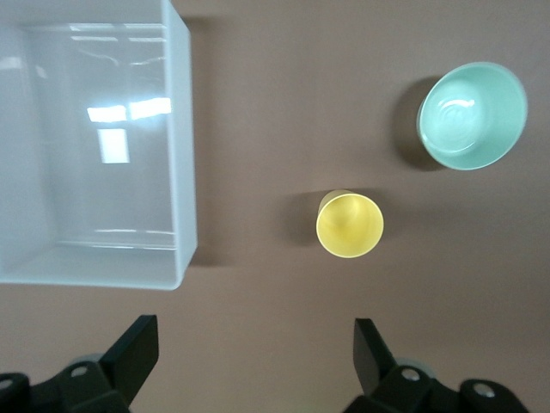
[request] Measure the bowl seen at (x=473, y=115) to the cup seen at (x=349, y=224), straight line. Answer in a sentence.
[reply] I'd say 21.1 centimeters.
[request] camera to the cup seen at (x=349, y=224) distance pls
Answer in a sentence.
[reply] It's 45.9 centimeters away.
[request] How far is it from the surface at (x=73, y=70) over to the surface at (x=430, y=223)? Tell me briefly.
[reply] Estimated: 52.1 centimeters.
[request] Is the surface at (x=292, y=303) more remote from the camera than the bowl seen at (x=473, y=115)? Reply YES or NO.
[reply] YES
[request] The surface at (x=161, y=325) — depth? Answer in a sentence.
[reply] It's roughly 51.4 centimeters from the lens.
[request] Which is closer to where the photo was taken from, the surface at (x=90, y=366) or the surface at (x=73, y=70)? Answer in a sentence.
[reply] Pretty sure it's the surface at (x=90, y=366).
[request] How far from the camera would you say the surface at (x=377, y=288) is? Answer in a sentence.
[reply] It's 48.5 centimeters away.
[request] I want to know how far the surface at (x=479, y=321) is from the surface at (x=90, y=366). Tell me briefly.
[reply] Best guess: 53.9 centimeters.
